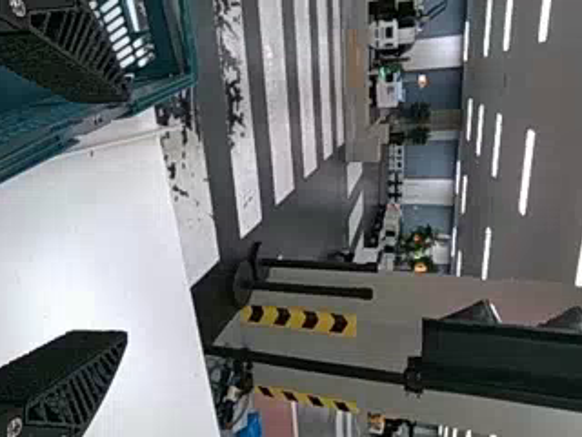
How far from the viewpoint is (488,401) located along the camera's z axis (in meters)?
2.35

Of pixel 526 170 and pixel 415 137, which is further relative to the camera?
pixel 415 137

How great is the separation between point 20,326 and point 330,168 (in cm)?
517.2

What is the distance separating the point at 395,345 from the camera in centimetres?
246.3

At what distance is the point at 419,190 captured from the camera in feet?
48.94

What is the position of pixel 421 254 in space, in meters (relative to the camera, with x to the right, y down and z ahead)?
(3.527, 0.965, 10.864)

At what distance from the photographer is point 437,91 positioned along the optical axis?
45.436 feet

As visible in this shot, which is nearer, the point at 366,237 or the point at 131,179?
the point at 131,179

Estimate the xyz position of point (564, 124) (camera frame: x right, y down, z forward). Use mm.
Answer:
(3015, -1036, 4419)

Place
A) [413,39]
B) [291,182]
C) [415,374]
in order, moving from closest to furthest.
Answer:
[415,374] → [291,182] → [413,39]

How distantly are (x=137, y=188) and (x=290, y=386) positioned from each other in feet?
8.41

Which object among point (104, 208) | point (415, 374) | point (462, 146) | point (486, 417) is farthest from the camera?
point (462, 146)

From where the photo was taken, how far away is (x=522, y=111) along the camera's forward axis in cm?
612.5

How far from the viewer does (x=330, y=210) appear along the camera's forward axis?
5.53m

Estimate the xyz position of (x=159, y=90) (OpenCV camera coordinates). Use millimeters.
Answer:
(-115, -112, 338)

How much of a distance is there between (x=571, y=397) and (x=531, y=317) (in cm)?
108.0

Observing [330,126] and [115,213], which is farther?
[330,126]

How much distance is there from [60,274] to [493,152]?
9.04m

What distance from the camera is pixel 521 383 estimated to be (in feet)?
5.10

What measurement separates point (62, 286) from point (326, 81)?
16.517 feet

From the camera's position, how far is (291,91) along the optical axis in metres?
3.70

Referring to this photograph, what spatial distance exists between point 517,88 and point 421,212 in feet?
29.21

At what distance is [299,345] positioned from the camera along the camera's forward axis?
2.67 metres
